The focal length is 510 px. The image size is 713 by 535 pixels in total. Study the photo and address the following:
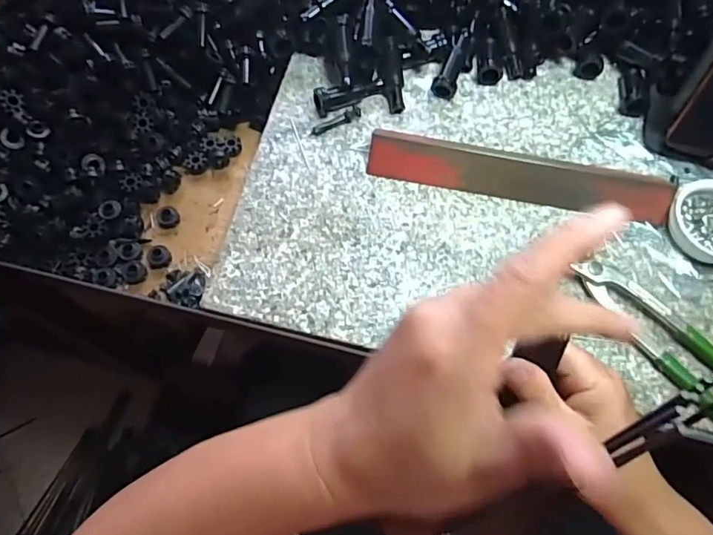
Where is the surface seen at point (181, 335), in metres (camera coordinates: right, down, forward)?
(-0.359, 0.138, 1.051)

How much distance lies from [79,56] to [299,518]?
42.9 cm

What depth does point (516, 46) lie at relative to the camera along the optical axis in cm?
50.0

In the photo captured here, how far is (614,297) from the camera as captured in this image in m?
0.43

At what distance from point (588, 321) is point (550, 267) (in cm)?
4.8

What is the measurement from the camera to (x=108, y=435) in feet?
3.69

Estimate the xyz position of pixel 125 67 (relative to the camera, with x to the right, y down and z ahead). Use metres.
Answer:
(-0.209, -0.180, 0.460)

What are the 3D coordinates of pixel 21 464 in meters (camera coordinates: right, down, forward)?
(-0.730, 0.429, 1.120)

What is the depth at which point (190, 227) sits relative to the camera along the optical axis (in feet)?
1.53

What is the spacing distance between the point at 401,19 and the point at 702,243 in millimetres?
331

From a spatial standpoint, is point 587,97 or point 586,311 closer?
point 586,311

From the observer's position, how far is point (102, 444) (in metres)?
1.12

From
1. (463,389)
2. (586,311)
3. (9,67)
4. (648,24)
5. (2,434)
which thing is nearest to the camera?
(463,389)

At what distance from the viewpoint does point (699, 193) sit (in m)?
0.45

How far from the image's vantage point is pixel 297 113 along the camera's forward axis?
485 millimetres

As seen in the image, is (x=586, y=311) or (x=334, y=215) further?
(x=334, y=215)

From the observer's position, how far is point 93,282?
1.407 ft

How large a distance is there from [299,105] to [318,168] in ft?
0.24

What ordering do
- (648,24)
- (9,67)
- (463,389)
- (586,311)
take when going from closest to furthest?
(463,389), (586,311), (9,67), (648,24)

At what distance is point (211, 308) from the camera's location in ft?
1.35

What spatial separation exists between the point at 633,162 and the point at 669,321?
15.9 centimetres

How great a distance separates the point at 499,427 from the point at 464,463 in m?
0.02
